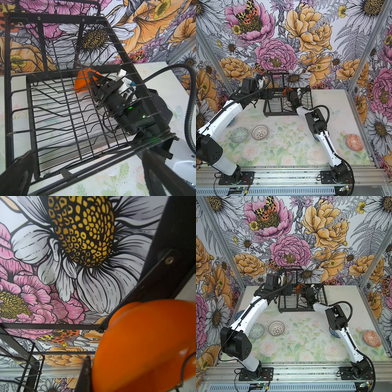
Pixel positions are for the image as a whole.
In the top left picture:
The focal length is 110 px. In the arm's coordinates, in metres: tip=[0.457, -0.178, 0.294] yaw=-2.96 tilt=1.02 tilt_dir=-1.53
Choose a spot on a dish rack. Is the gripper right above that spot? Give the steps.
Dish rack: pixel (7, 85)
Where the gripper would land: (67, 163)
Gap right in the picture ≈ -0.100 m
Gap up in the picture ≈ 0.080 m
Picture right, in the arm's axes = (cos(yaw), sin(yaw)) = (cos(-2.96), sin(-2.96)) = (-0.984, -0.181)
Picture up, in the arm's axes = (-sin(yaw), cos(yaw)) = (0.181, -0.984)
Move = gap right · picture right + gap up · picture up = -0.100 · (-0.984, -0.181) + 0.080 · (0.181, -0.984) = (0.113, -0.061) m
Target = tip + move = (0.457, -0.178) + (0.113, -0.061) = (0.570, -0.239) m
Distance to move = √(0.113² + (-0.061)²) = 0.128 m
Lined up (within 0.02 m)? 0.128 ≥ 0.02, so no
